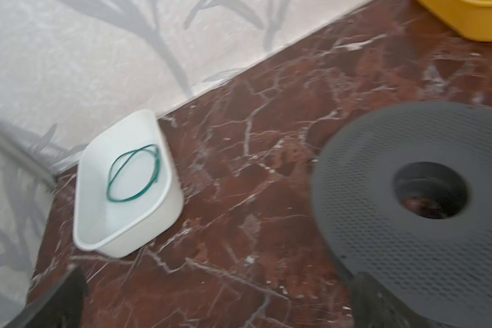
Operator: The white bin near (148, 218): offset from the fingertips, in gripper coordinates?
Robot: Left by 88 millimeters; down by 173 millimeters; forward by 222 millimeters.
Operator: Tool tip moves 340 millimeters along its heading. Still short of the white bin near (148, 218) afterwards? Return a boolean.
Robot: False
